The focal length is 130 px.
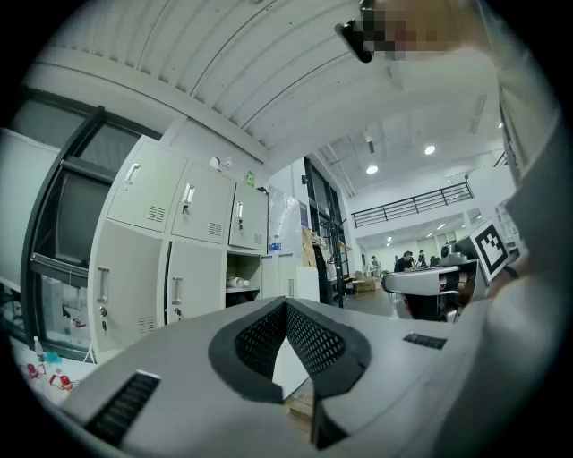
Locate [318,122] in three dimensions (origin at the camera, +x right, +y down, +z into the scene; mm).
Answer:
(349, -1169, 1238)

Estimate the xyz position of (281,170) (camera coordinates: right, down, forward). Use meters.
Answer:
(-0.083, -1.000, 2.179)

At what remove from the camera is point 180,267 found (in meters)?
0.44

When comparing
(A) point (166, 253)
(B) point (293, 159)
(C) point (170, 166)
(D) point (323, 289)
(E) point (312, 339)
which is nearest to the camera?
(E) point (312, 339)

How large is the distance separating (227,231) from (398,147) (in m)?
5.93

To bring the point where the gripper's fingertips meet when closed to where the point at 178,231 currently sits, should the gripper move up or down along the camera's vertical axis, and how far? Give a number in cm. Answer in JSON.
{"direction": "up", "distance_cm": 4.4}

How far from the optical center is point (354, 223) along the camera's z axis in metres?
5.92

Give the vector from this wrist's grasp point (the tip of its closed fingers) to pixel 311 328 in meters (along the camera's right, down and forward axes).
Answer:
(0.007, 0.005, -0.042)

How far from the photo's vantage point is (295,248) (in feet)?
3.83

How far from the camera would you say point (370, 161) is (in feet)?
14.42

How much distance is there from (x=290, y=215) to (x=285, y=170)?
4.531 feet

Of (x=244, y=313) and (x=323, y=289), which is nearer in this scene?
(x=244, y=313)

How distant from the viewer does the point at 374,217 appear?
5393mm

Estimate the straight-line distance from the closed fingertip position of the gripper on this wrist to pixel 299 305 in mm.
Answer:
17

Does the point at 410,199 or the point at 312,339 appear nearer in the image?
the point at 312,339

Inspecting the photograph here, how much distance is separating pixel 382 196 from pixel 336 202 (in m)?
2.21

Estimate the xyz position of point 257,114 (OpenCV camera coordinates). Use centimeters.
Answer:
(-33.3, -131.4, 125.9)

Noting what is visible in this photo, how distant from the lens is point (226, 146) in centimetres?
135.4

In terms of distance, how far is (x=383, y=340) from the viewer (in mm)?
41

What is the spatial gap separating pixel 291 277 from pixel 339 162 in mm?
5139

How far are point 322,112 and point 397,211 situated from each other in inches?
225.18

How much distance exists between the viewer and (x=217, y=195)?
705 mm

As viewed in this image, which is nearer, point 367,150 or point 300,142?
point 300,142

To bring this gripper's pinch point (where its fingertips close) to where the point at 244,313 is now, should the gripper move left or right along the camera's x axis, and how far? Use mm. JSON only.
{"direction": "left", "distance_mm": 34}

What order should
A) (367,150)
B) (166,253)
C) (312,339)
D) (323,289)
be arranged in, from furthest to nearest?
(367,150)
(323,289)
(166,253)
(312,339)

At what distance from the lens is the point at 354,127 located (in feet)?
3.75

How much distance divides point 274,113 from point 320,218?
9.499 ft
